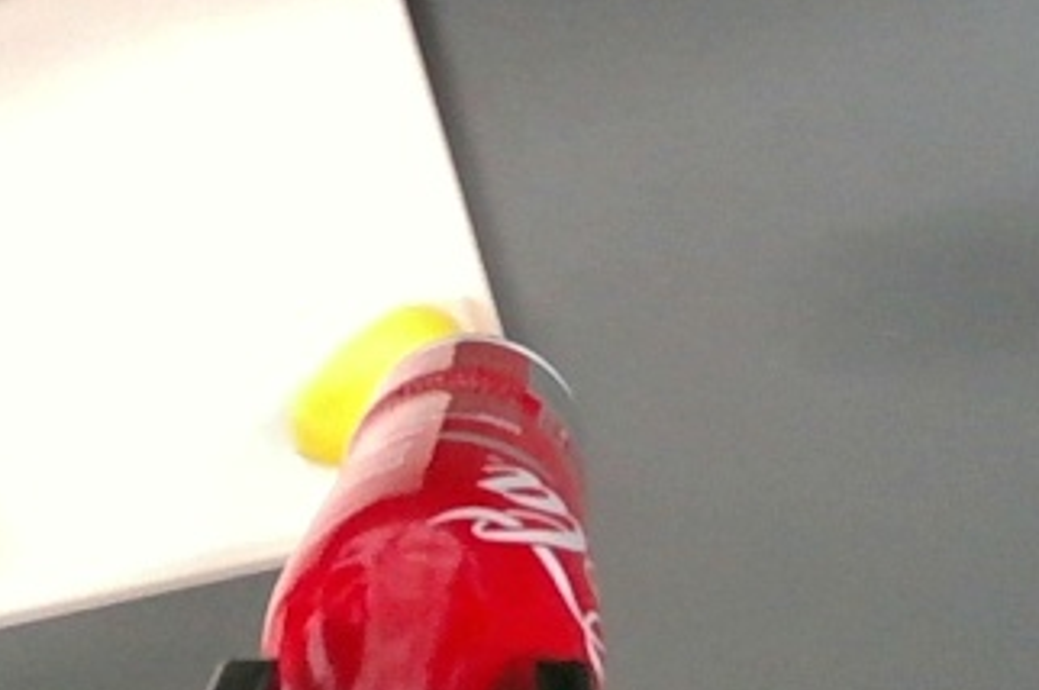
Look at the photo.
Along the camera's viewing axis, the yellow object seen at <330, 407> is 47.8 centimetres out.
